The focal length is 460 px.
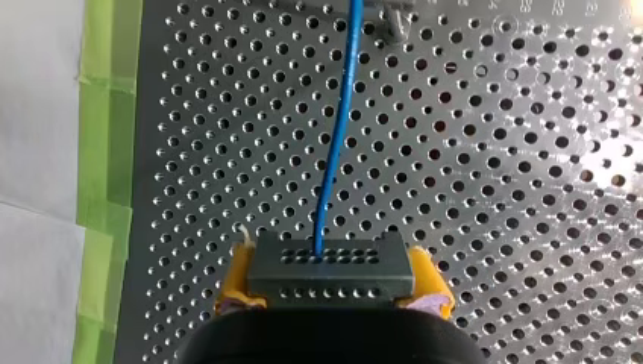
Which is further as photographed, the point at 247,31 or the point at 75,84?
the point at 75,84

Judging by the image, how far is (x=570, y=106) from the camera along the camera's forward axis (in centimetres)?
30.4

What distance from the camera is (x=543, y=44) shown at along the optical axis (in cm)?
30.1

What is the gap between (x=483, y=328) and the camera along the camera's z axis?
1.109 ft

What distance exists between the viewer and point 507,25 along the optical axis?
11.94 inches

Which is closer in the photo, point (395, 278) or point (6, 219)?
point (395, 278)

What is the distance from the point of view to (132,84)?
36.2 cm

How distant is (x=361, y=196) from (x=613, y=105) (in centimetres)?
17.6

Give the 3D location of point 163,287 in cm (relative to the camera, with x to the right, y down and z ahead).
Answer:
(-13.6, 7.8, 38.7)

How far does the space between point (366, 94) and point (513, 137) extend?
0.346 ft

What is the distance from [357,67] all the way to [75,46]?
229 mm

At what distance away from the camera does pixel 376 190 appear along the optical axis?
337 mm

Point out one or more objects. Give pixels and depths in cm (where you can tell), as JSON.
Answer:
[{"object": "blue cable", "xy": [337, 129]}, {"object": "dark connector", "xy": [331, 261], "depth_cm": 11.5}, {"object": "perforated table", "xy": [493, 190], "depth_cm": 32.3}]

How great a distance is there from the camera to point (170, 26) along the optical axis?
34.8 cm

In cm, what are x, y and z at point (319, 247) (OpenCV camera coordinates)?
(-0.1, 1.4, 11.7)

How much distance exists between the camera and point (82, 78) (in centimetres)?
37.0

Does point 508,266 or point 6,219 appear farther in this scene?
point 6,219
